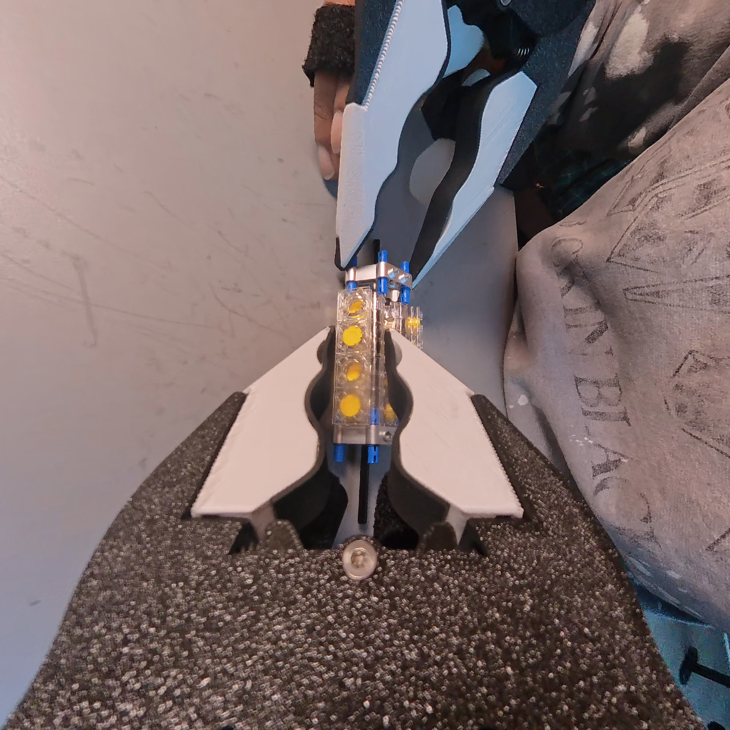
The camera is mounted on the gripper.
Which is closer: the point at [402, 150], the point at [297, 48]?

I'd say the point at [297, 48].

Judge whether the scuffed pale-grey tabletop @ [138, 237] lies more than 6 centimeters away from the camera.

Yes.

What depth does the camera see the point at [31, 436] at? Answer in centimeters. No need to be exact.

About 9 centimeters.

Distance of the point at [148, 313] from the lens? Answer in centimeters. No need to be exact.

It's about 11 centimeters away.

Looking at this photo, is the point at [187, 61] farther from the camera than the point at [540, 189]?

No.

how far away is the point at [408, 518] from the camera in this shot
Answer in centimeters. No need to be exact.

Roughly 8 centimeters from the viewpoint.

